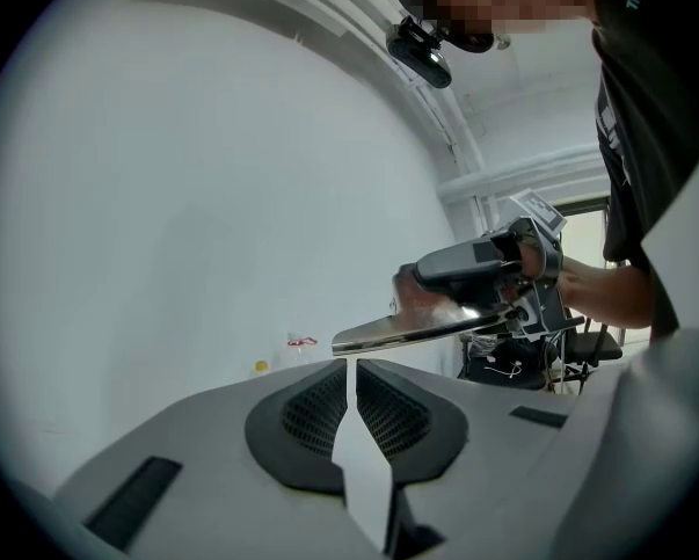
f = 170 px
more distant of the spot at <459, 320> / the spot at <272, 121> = The spot at <272, 121>.
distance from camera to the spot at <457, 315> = 14 cm.
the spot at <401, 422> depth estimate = 7 cm.
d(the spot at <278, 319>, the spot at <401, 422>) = 42 cm.
